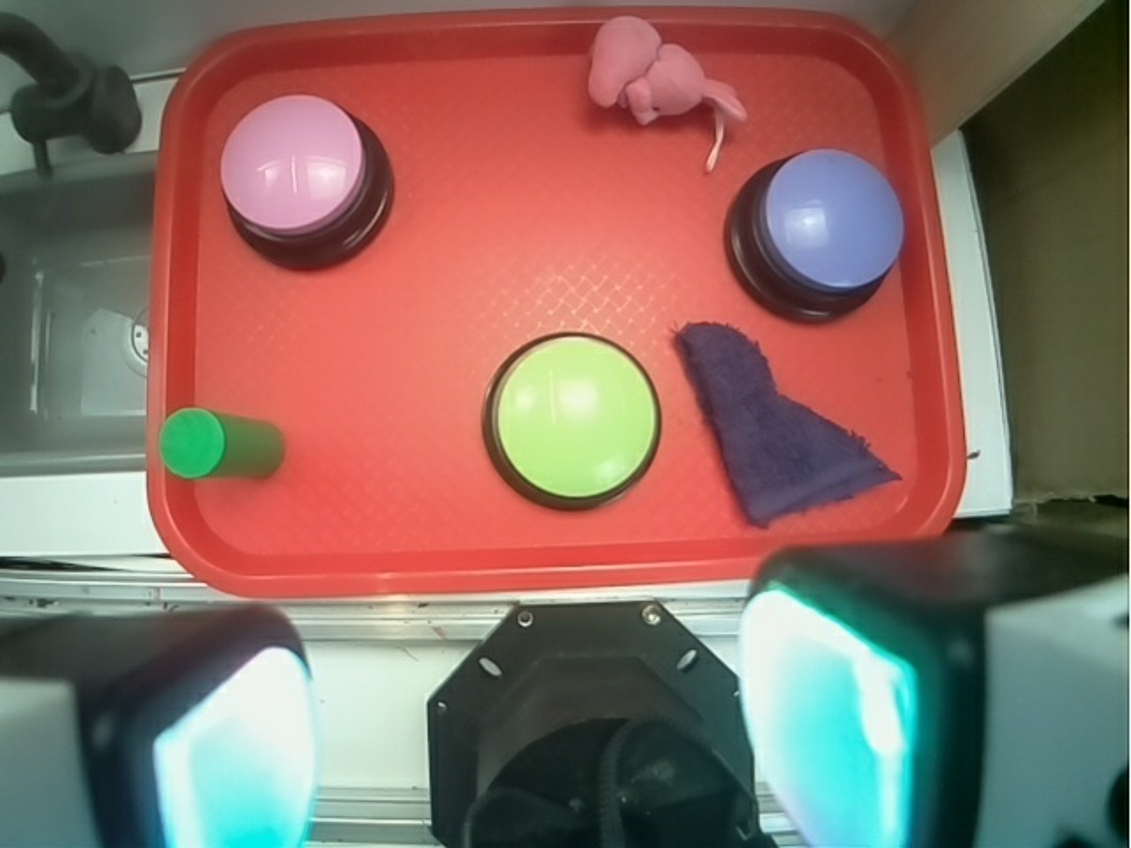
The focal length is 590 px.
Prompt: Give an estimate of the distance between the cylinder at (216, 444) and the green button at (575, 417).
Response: 0.148 metres

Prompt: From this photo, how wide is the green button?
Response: 0.079 metres

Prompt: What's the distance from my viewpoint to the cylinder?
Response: 0.228 metres

